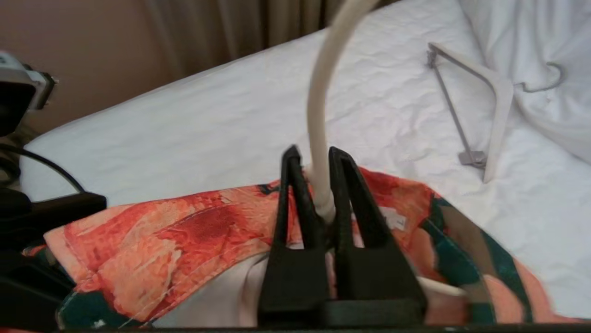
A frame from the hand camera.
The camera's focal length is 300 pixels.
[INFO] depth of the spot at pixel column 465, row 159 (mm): 542
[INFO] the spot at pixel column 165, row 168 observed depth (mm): 622
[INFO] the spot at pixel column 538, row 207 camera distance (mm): 478
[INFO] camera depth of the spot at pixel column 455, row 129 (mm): 585
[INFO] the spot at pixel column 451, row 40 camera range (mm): 718
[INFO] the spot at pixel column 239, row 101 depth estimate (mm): 709
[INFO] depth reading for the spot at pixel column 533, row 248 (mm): 446
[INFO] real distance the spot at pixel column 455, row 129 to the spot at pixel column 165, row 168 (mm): 591
